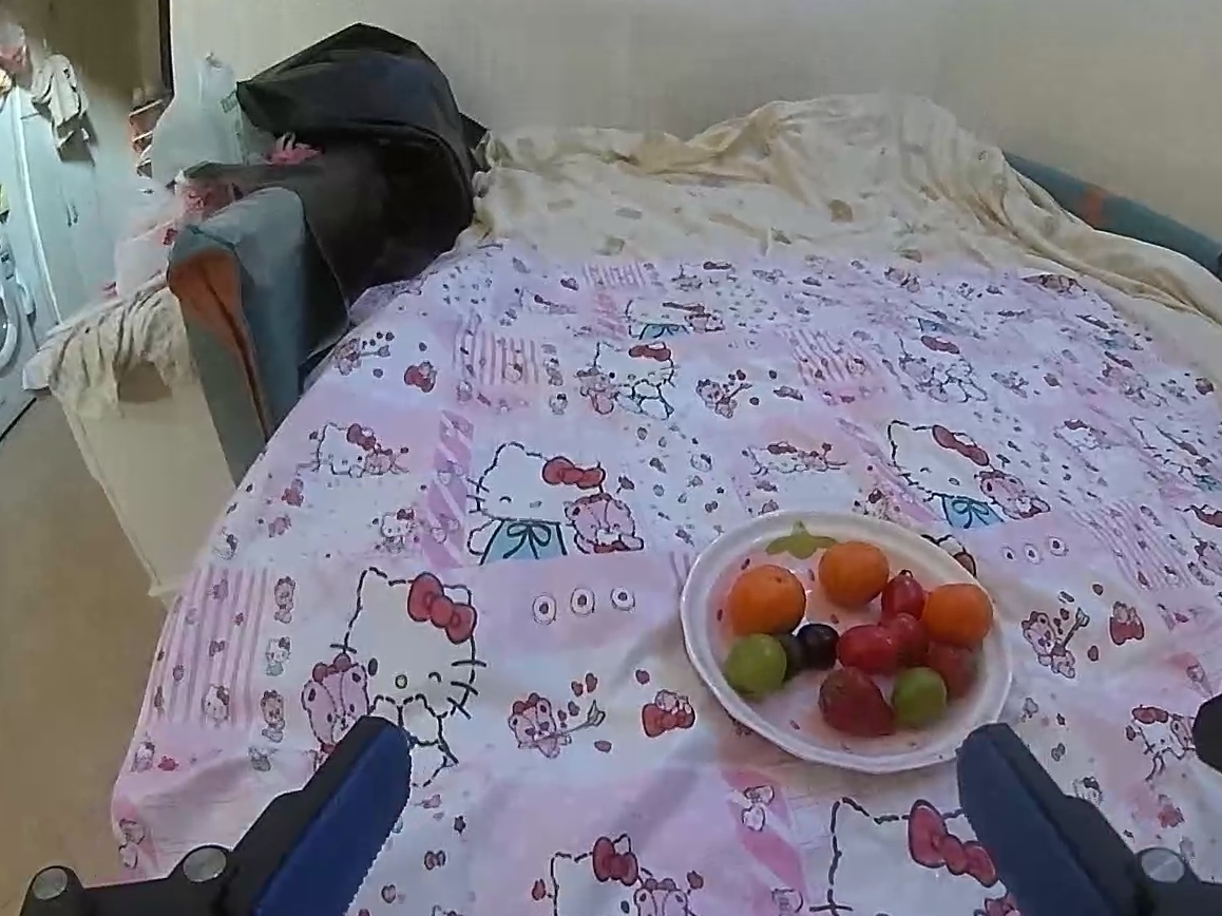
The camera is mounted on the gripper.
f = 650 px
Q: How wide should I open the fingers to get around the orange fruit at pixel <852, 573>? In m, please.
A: 0.044 meters wide.
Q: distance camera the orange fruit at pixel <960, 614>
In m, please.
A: Approximately 0.354 meters.
